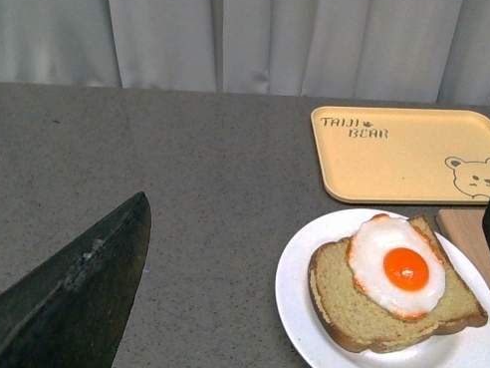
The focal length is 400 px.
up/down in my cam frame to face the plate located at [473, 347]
down
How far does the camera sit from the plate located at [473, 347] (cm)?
33.1
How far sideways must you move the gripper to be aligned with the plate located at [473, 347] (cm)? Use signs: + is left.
-15.5
